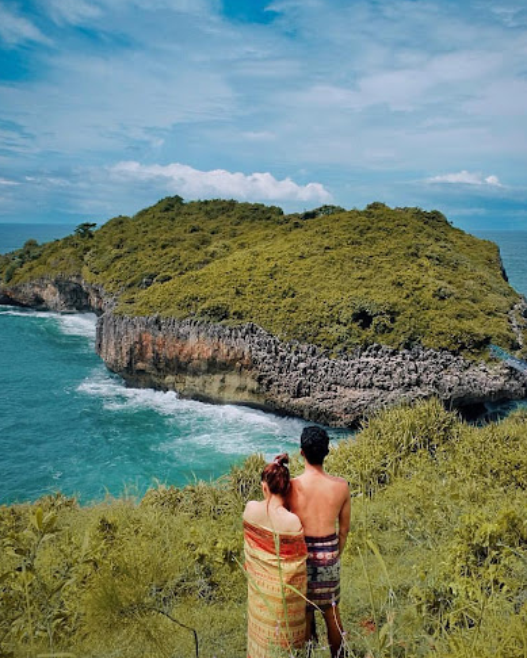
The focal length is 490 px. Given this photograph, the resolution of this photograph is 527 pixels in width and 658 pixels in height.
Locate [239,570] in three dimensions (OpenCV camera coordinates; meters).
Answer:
(-0.27, 2.70, 5.46)

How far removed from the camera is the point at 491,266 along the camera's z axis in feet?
114

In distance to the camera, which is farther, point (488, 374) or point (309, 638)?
point (488, 374)

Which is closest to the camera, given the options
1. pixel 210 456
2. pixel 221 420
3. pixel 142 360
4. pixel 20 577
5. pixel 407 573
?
pixel 20 577

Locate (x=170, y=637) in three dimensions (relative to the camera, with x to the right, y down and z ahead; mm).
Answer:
(-795, 2630, 4177)

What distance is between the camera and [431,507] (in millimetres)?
6677

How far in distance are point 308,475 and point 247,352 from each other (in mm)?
22228

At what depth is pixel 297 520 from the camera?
305cm

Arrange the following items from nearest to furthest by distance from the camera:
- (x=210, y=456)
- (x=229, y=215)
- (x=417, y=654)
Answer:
(x=417, y=654)
(x=210, y=456)
(x=229, y=215)

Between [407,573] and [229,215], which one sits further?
[229,215]

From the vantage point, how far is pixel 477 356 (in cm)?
2231

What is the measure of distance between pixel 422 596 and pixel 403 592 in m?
0.77

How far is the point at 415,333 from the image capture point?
23780 mm

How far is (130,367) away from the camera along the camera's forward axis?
98.8 feet

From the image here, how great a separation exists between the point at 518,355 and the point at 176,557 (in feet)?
71.5

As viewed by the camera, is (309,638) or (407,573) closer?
(309,638)

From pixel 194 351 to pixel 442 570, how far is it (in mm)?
23879

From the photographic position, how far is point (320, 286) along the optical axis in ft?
94.0

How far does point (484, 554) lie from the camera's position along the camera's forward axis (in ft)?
14.8

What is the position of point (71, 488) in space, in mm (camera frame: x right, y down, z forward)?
(-7076, 5878, 18376)

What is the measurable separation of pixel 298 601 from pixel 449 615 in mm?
994

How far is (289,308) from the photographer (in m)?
26.9

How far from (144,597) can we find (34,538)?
2.87 metres
